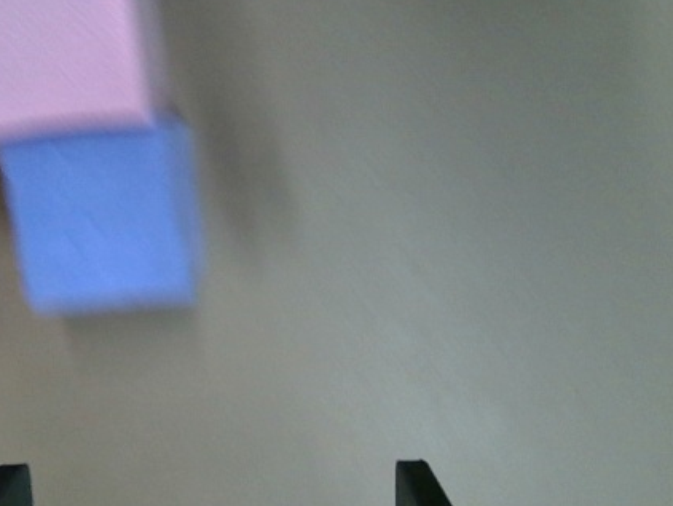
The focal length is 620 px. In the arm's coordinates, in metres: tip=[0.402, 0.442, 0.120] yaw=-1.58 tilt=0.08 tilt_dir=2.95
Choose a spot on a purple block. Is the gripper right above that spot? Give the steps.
Purple block: pixel (48, 34)
Where the gripper would land: (233, 323)
Gap right in the picture: about -0.054 m
Gap up in the picture: about 0.120 m
Picture right, in the arm's axes = (cos(yaw), sin(yaw)) = (cos(-1.58), sin(-1.58)) = (-0.009, -1.000)
Picture up, in the arm's axes = (-sin(yaw), cos(yaw)) = (1.000, -0.009)
Move = gap right * picture right + gap up * picture up = -0.054 * (-0.009, -1.000) + 0.120 * (1.000, -0.009) = (0.120, 0.053) m
Goal = tip + move = (0.402, 0.442) + (0.120, 0.053) = (0.522, 0.495) m
Length of the move = sqrt(0.120^2 + 0.053^2) = 0.131 m
Lined up (within 0.02 m)? 0.131 >= 0.02, so no
